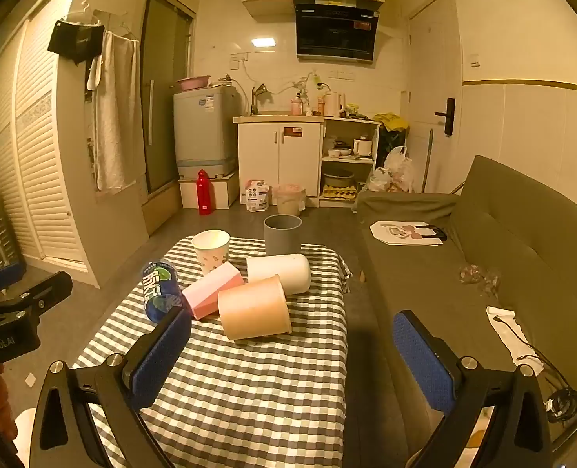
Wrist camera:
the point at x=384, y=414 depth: 57.5 cm.
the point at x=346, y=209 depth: 211.3 cm.
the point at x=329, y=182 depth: 209.3 cm.
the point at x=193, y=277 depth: 45.2 cm.
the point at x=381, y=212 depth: 114.0 cm.
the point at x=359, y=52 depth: 168.7 cm.
